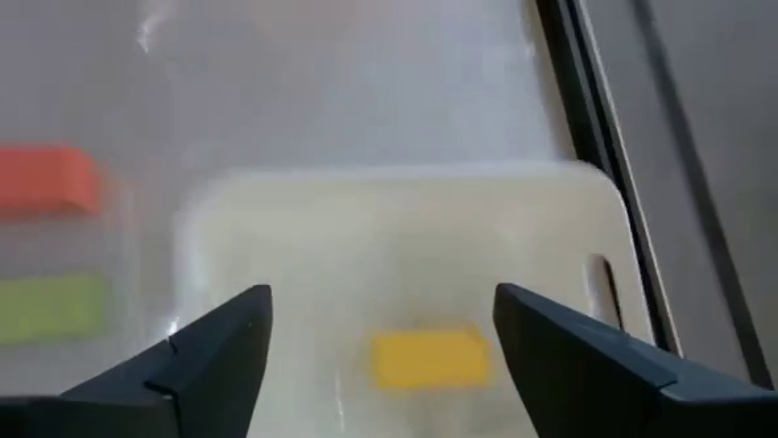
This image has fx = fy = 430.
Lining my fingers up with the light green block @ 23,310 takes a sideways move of 180 millimetres left.
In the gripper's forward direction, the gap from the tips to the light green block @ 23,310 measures 94 millimetres.
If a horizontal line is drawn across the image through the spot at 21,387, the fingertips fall above it.
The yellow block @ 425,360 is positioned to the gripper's right.
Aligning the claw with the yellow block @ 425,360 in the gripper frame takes 29 millimetres right and 93 millimetres down.
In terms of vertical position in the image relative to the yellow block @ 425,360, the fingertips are further up.
